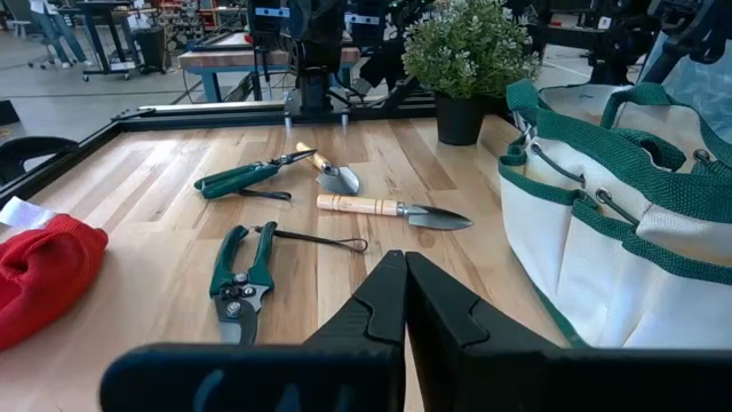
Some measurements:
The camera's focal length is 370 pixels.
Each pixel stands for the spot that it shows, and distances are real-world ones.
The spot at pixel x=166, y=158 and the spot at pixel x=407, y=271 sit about 59.8cm from each other.
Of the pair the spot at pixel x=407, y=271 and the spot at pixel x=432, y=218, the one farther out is the spot at pixel x=432, y=218.
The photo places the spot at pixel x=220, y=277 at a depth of 31.6cm.
